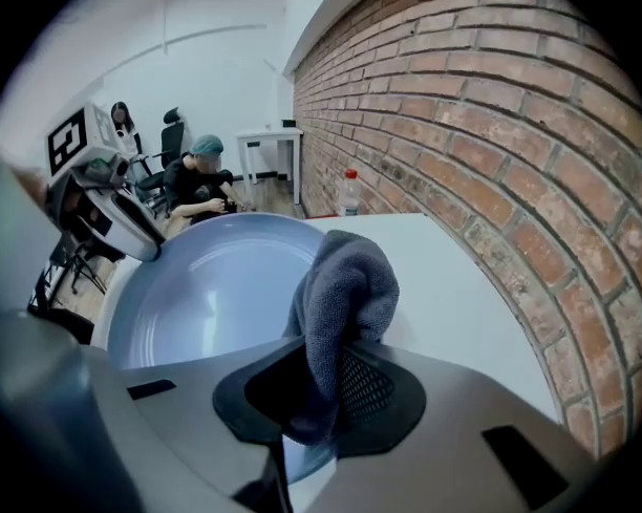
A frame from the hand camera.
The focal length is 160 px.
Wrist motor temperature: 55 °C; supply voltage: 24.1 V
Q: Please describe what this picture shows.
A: A gripper holds a dark cloth over a light blue round dish on a white table beside a brick wall, with people seated in the background.
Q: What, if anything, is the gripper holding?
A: A dark grey-blue cloth
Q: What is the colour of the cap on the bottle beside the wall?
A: Red
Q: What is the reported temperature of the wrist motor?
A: 55 °C
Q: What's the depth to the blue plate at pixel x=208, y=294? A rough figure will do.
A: 6 in.
